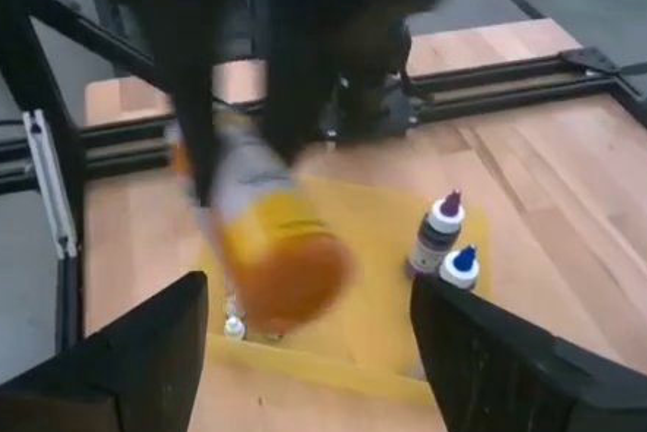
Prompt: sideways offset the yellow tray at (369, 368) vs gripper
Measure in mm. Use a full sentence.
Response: Measured left/right from the fingertips, the yellow tray sits 78 millimeters right.

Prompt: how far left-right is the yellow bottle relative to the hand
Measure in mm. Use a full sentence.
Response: The arm's lateral step to align the jaws with the yellow bottle is 7 millimeters left.

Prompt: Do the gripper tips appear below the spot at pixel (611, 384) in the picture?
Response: No.

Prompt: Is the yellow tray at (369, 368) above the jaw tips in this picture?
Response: No.

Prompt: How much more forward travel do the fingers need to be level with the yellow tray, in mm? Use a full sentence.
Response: Projected onto the approach axis, the distance from the fingertips to the yellow tray comes to 252 millimeters.

